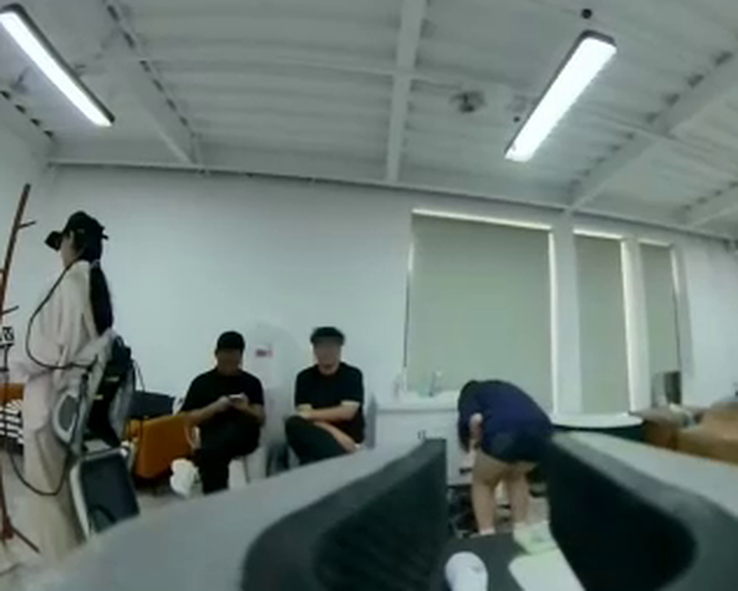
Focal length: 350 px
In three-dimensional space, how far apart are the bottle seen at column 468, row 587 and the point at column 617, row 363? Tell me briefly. approx 11.8 feet
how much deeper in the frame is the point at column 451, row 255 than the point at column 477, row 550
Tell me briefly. Something like 8.6 feet.
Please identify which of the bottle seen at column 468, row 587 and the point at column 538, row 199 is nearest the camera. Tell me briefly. The bottle seen at column 468, row 587.
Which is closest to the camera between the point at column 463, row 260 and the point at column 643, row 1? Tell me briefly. The point at column 643, row 1 is in front.
